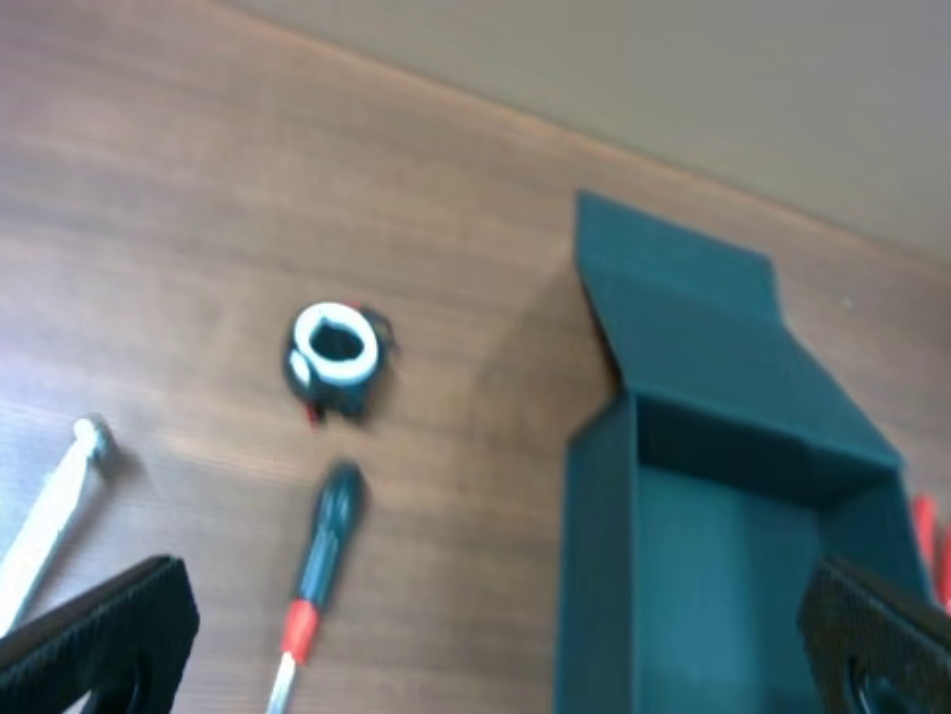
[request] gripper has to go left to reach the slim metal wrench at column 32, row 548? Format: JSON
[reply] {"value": true}
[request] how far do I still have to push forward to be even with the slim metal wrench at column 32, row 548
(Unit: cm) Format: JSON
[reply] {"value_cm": 14.8}
